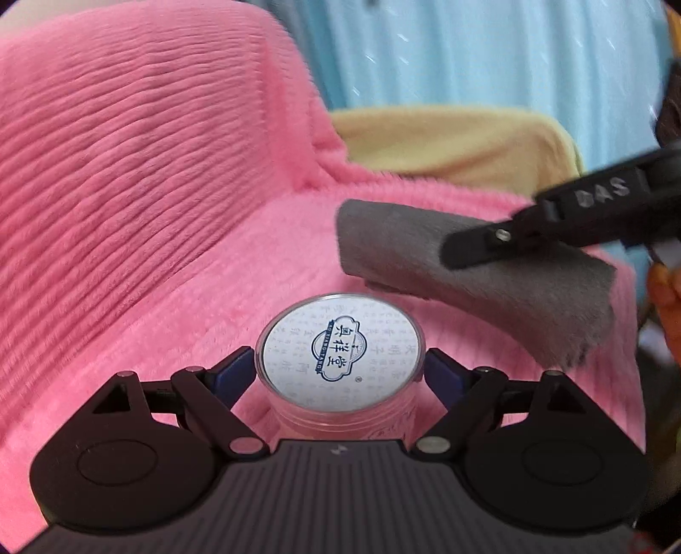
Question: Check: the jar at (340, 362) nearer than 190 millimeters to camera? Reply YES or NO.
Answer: YES.

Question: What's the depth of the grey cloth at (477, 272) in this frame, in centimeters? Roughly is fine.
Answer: Approx. 16 centimeters.

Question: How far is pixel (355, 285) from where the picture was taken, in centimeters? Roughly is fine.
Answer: Approx. 32 centimeters.

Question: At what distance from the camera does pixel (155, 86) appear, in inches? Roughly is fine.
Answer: Approx. 12 inches.

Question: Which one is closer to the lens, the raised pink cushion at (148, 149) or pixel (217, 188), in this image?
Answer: The raised pink cushion at (148, 149).

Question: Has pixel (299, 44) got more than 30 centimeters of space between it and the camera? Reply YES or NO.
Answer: YES.

